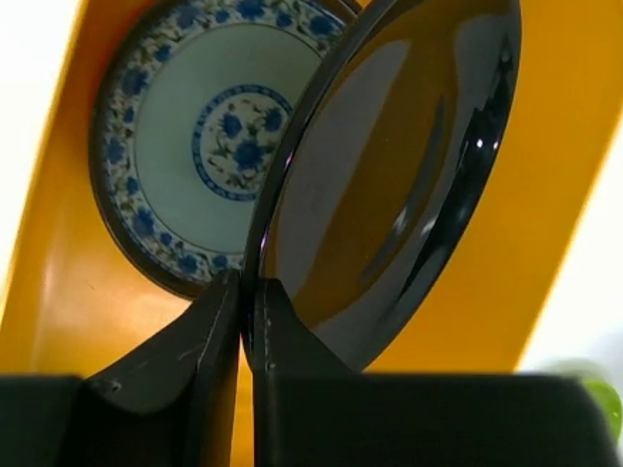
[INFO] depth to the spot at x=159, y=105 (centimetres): 23.1
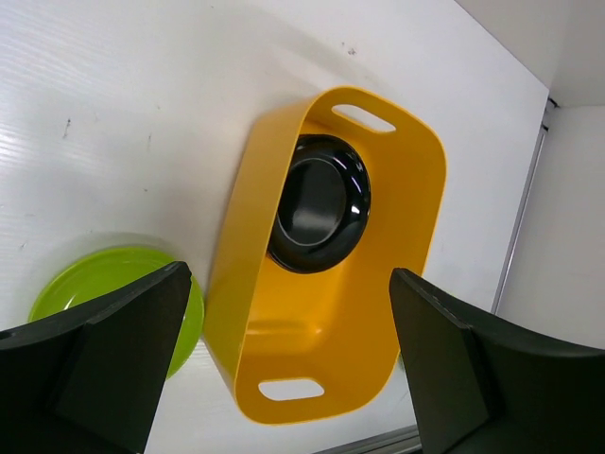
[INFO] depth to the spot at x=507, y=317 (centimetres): 84.2
